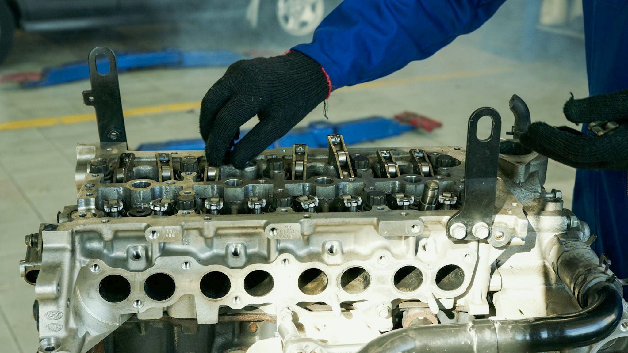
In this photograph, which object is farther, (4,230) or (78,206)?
(4,230)

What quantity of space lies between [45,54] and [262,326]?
680 centimetres

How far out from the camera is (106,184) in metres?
1.33

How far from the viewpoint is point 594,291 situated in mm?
1100

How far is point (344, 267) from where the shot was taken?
122 cm

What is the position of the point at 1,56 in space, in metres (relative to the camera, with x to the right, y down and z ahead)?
(-3.31, -1.27, 6.40)

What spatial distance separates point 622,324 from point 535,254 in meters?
0.22

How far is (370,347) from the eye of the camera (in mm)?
1013

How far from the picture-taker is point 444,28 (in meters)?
1.81

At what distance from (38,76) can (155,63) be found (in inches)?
47.0

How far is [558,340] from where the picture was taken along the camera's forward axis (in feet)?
3.36

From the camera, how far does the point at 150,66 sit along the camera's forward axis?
6.80 meters

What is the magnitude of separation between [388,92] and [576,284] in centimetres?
522

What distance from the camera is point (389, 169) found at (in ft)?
4.81

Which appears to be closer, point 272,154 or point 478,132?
point 272,154

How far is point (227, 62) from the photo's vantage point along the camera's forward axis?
6719 mm

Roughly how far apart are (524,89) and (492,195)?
18.7 feet

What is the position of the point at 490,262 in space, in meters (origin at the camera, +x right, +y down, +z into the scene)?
(0.37, 0.18, 1.25)

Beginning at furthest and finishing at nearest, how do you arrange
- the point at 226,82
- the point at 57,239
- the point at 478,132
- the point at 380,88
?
the point at 380,88
the point at 478,132
the point at 226,82
the point at 57,239

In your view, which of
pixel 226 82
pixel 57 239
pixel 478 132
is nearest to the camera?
pixel 57 239

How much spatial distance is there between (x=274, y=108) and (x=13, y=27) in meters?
5.66

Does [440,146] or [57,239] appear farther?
[440,146]

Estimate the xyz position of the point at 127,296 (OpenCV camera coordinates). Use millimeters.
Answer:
(-379, 243, 1225)
